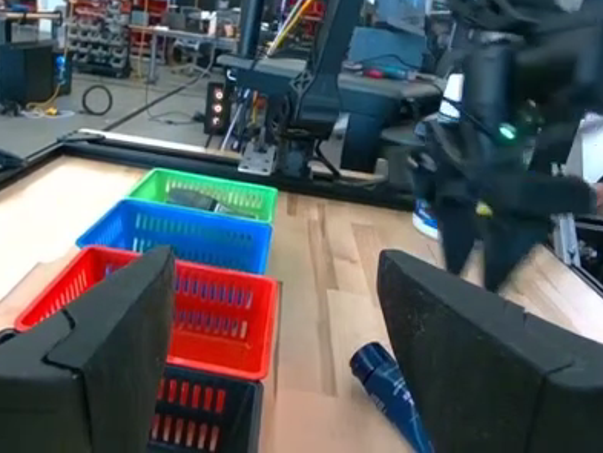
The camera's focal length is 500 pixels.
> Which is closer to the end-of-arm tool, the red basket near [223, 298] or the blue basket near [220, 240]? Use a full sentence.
Between the red basket near [223, 298] and the blue basket near [220, 240], my fingertips are closest to the red basket.
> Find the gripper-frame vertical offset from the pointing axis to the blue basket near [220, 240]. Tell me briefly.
Move 136 mm down.
